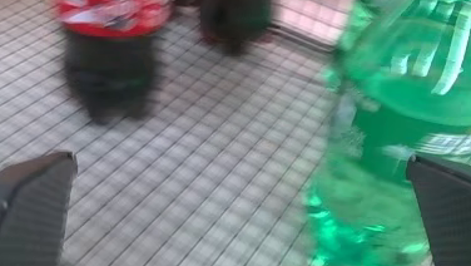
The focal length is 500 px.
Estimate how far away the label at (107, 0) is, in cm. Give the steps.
Actual span ~ 6.0 cm
Endpoints: (57, 0), (170, 1)
Span in pixels = sqrt((170 - 57)**2 + (1 - 0)**2) = 113 px
Distance from the camera = focal length * actual span / span in pixels = 500 * 6.0 / 113 = 26.5 cm
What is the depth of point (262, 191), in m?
0.283
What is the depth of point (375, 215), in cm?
21.3
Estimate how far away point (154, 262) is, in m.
0.240
